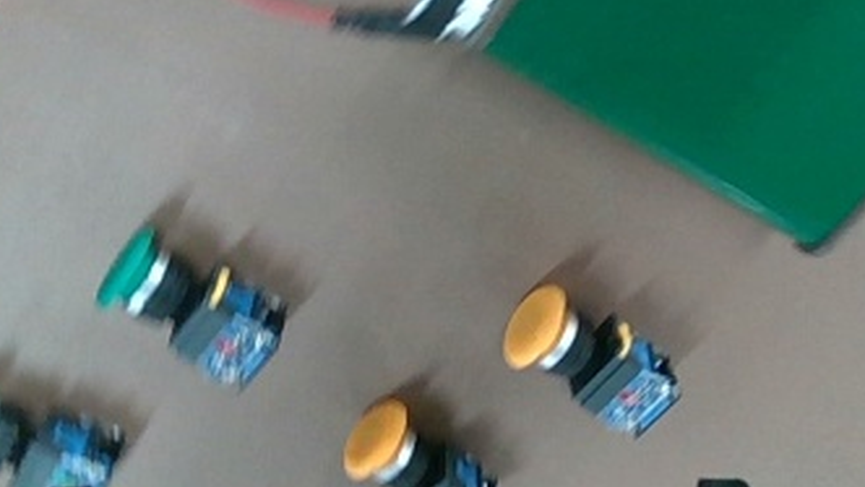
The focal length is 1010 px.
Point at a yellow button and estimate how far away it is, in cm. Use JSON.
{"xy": [376, 438], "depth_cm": 47.4}
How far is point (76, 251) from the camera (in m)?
0.459
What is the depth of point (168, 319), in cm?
44.5
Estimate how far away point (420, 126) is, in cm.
43.4
